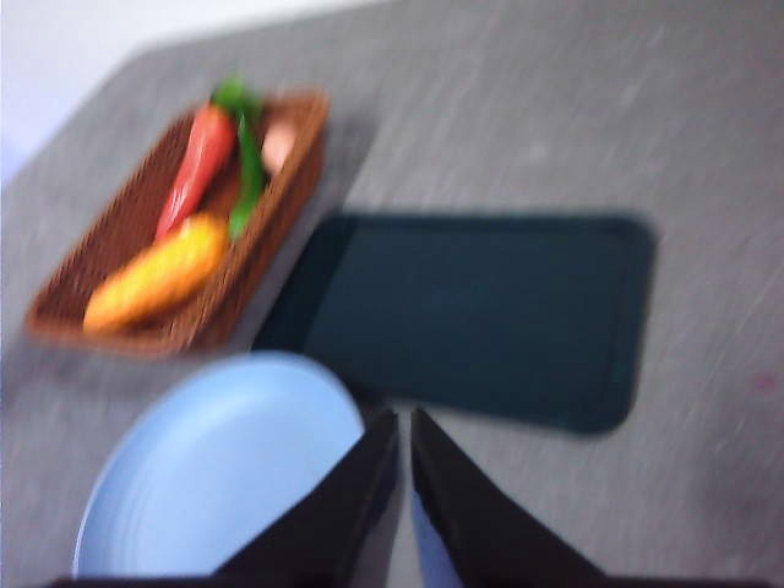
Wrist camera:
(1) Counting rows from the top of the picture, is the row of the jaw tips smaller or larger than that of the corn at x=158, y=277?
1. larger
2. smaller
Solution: 1
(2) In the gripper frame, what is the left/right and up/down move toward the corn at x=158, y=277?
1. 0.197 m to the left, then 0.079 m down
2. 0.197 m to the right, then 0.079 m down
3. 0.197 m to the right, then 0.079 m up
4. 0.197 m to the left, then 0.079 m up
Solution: 1
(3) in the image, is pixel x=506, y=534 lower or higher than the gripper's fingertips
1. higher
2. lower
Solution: 2
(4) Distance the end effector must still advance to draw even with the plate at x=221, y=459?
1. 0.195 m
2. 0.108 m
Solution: 1
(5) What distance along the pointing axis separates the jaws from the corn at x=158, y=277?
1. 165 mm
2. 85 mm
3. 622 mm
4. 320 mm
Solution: 4
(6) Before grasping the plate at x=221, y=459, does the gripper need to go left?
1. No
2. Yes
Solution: 2
